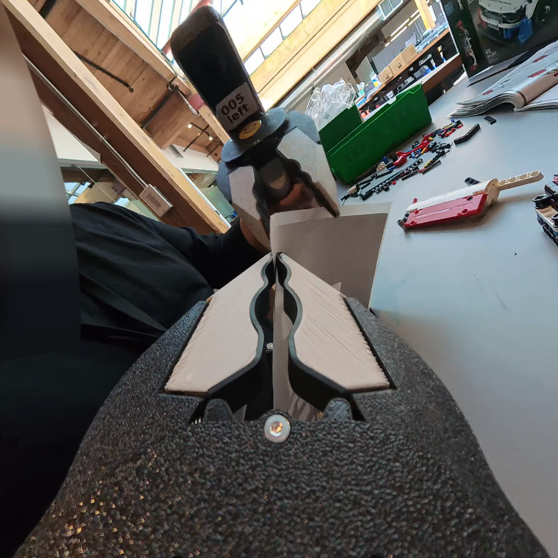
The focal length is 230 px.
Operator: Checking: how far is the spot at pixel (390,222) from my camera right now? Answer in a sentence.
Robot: The camera depth at the spot at pixel (390,222) is 37 cm.
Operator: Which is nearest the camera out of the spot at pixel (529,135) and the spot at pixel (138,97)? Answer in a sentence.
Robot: Between the spot at pixel (138,97) and the spot at pixel (529,135), the nearer to the camera turns out to be the spot at pixel (529,135).
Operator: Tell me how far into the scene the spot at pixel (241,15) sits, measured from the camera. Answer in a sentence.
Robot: In camera coordinates, the spot at pixel (241,15) has a depth of 437 cm.
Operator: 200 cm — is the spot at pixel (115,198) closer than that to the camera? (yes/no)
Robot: No.
